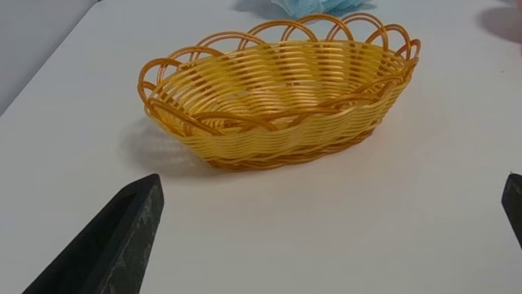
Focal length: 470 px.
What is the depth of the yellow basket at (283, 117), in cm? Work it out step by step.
Real span ≈ 16.8 cm
Edges: (156, 121), (418, 61)
Span in the image = √((418 - 156)² + (121 - 61)²) = 269 px
Distance from the camera = focal length × real span / span in the image = 470 × 16.8 / 269 = 29.4 cm
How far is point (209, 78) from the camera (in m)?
0.334
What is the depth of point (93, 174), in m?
0.316
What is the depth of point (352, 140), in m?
0.313
